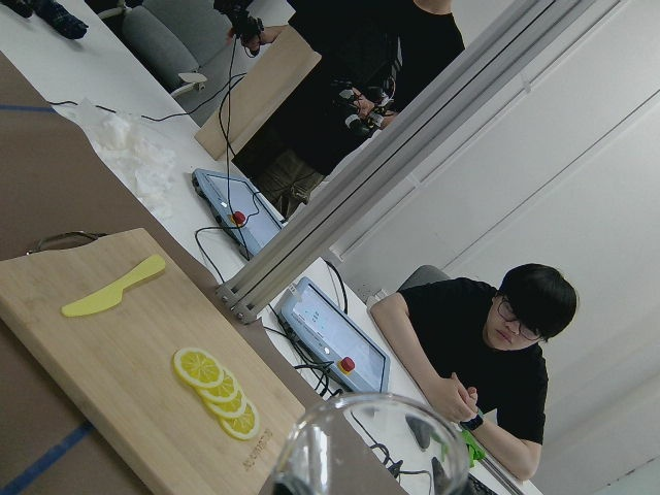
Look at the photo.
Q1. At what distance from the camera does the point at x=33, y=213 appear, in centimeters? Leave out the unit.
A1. 53.7

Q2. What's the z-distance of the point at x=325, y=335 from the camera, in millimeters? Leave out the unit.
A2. 1020

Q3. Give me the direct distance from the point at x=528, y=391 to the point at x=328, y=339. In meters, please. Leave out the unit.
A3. 0.691

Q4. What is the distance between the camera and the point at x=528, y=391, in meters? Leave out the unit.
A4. 1.349

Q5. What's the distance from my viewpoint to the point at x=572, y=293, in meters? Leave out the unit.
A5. 1.152

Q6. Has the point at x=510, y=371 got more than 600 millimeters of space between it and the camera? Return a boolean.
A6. True

